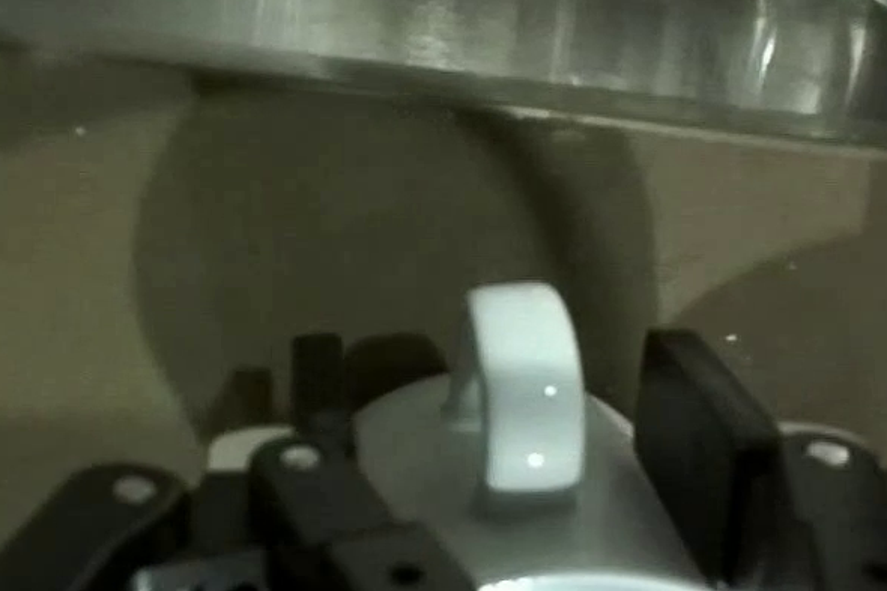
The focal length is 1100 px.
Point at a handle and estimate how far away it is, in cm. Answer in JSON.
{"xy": [519, 384], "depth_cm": 14.7}
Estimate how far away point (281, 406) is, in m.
0.21
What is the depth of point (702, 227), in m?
0.20
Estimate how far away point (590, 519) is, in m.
0.15
